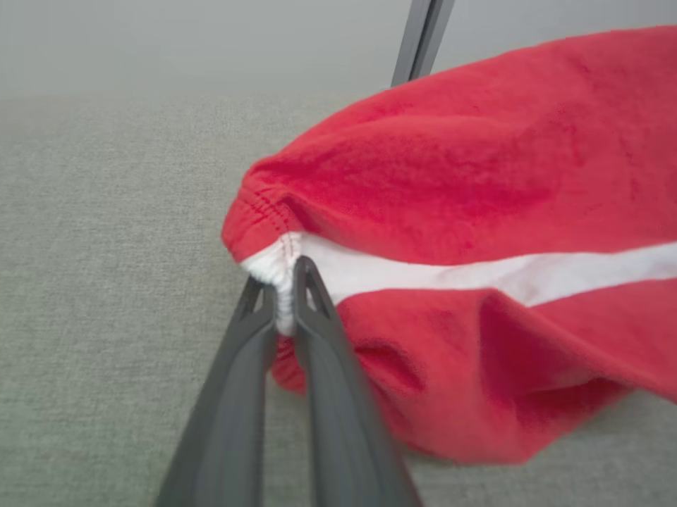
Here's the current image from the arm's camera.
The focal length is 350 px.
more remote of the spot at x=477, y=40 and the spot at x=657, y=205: spot at x=477, y=40
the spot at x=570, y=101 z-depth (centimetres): 14.8
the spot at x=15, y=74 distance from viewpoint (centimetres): 47.9
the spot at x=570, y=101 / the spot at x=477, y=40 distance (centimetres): 51.9
